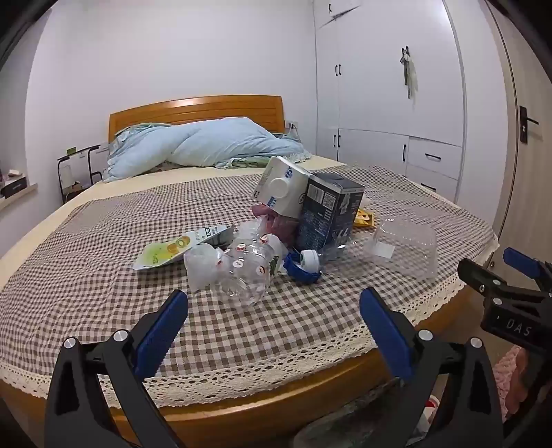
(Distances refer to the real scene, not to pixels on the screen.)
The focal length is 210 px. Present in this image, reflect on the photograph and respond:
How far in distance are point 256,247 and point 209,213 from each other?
32.7 centimetres

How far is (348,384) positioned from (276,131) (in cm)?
216.8

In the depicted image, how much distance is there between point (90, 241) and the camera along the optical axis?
37.2 cm

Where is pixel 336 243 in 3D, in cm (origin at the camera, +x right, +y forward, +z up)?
(9.3, 30.3, -1.7)

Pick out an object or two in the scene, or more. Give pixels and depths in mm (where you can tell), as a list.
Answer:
- green snack pouch (169, 253)
- blue duvet (204, 145): 1179 mm
- checked bedspread (104, 276): 263 mm
- white milk carton (281, 190): 283 mm
- small side table (60, 173)
- dark blue box (328, 210): 270 mm

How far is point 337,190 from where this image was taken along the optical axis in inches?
9.95

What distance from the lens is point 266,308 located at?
236 millimetres

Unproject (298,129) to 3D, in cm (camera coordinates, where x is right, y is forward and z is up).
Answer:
(27.8, 215.5, 113.5)

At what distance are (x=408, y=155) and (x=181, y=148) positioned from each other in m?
1.55

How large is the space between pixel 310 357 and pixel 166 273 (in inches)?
9.16

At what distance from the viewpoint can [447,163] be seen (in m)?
0.91

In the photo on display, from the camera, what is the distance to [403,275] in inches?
11.25

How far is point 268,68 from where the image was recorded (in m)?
1.77

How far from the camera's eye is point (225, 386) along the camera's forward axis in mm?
155

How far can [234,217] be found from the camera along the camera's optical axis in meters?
0.49

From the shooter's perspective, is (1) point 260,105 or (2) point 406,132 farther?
(1) point 260,105

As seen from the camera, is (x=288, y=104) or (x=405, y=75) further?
(x=288, y=104)

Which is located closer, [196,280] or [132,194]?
[196,280]
